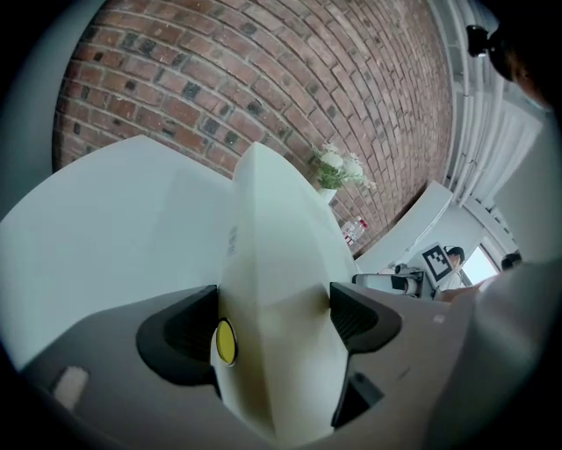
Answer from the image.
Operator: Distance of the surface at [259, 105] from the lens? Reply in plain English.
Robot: In camera coordinates, the surface at [259, 105] has a depth of 0.301 m.
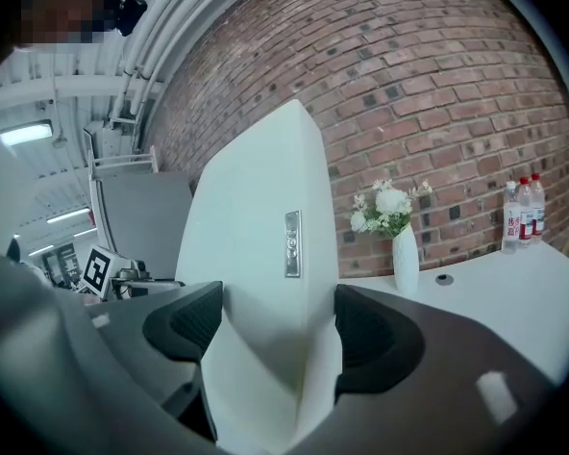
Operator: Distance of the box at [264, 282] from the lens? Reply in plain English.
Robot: In camera coordinates, the box at [264, 282] has a depth of 0.078 m.
